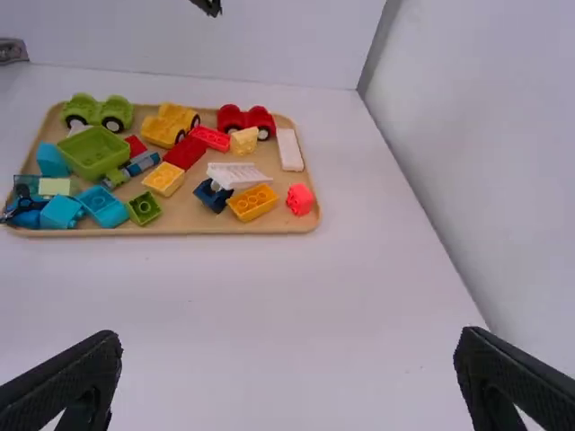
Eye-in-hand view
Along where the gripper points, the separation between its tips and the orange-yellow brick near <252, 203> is 14 in.
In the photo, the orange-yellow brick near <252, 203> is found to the left of the gripper.
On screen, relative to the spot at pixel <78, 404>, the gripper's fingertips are higher.
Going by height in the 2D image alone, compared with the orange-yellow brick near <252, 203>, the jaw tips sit lower.
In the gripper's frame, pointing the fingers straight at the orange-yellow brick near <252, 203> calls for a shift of 2 in left and 4 in down.
